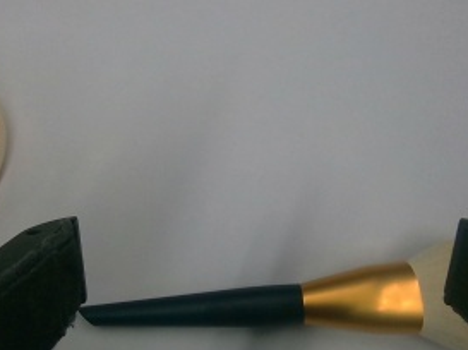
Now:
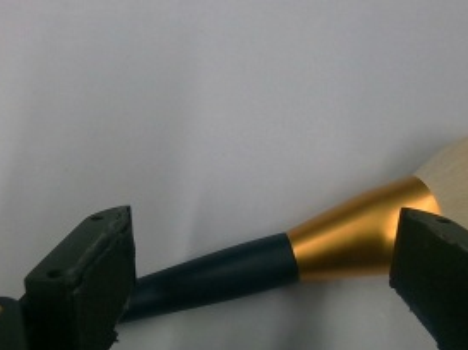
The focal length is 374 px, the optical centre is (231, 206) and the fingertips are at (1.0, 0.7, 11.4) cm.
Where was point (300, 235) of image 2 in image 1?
[311, 288]
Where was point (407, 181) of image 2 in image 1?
[400, 264]
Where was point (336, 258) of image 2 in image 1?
[336, 312]
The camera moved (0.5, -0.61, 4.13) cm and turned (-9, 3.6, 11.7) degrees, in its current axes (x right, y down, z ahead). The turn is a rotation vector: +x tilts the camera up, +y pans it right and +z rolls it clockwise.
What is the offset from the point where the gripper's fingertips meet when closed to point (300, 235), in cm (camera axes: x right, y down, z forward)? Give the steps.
In image 1: (311, 288)
Lens distortion: small
Without the rotation = (311, 288) rotated by (9, -3.6, -11.7) degrees = (294, 213)
Parallax in y = 213 - 235 = -22 px
Pixels from centre = 213 - 206 = 7 px
Depth = (focal length × move down - pixels from centre × move ahead) / parallax = (374 × (-0.61) - 7 × 4.13) / (-22) = (-228.14 - 28.91) / (-22) = -257.05 / (-22) = 11.7 cm
Right of the camera = (x - centre x) × depth / focal length = (300 - 231) × 11.7 / 374 = 2.2 cm
Down from the camera = (y - centre y) × depth / focal length = (235 - 206) × 11.7 / 374 = 0.9 cm
Offset = (right, down, depth) - fingertips = (2.2, 0.9, 11.7) - (1.0, 0.7, 11.4) = (1.2, 0.2, 0.3) cm
Would the fingertips close on that exact spot? yes
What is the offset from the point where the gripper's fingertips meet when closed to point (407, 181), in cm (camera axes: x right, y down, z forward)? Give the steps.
In image 1: (400, 264)
Lens distortion: small
Without the rotation = (400, 264) rotated by (9, -3.6, -11.7) degrees = (374, 173)
Parallax in x = 374 - 407 = -33 px
Pixels from centre = 374 - 231 = 143 px
Depth = (focal length × move right - pixels from centre × move ahead) / parallax = (374 × 0.5 - 143 × 4.13) / (-33) = (187 - 590.59) / (-33) = -403.59 / (-33) = 12.2 cm
Right of the camera = (x - centre x) × depth / focal length = (407 - 231) × 12.2 / 374 = 5.7 cm
Down from the camera = (y - centre y) × depth / focal length = (181 - 206) × 12.2 / 374 = -0.8 cm
Offset = (right, down, depth) - fingertips = (5.7, -0.8, 12.2) - (1.0, 0.7, 11.4) = (4.7, -1.5, 0.8) cm
Would the fingertips close on that exact spot? maybe
